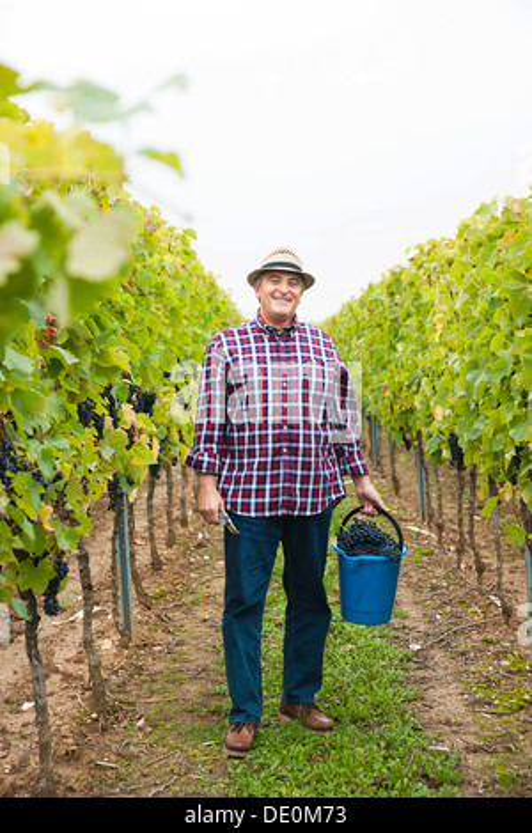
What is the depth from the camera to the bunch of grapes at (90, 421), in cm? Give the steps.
Opposite edges: (79, 403), (102, 438)
Real size across the view ≈ 18.6 cm
Apparent size = √((102 − 79)² + (438 − 403)²) = 42 px
Focal length ≈ 700 px
Depth = focal length × real size ÷ apparent size = 700 × 18.6 ÷ 42 = 310.0 cm
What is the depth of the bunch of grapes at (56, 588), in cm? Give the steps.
Opposite edges: (62, 554), (49, 616)
Real size across the view ≈ 23.4 cm
Apparent size = √((62 − 49)² + (616 − 554)²) = 63 px
Depth = focal length × real size ÷ apparent size = 700 × 23.4 ÷ 63 = 260.0 cm
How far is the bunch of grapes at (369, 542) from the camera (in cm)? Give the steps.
Opposite edges: (336, 540), (400, 546)
Real size across the view ≈ 28.7 cm
Apparent size = √((400 − 336)² + (546 − 540)²) = 64 px
Depth = focal length × real size ÷ apparent size = 700 × 28.7 ÷ 64 = 313.9 cm
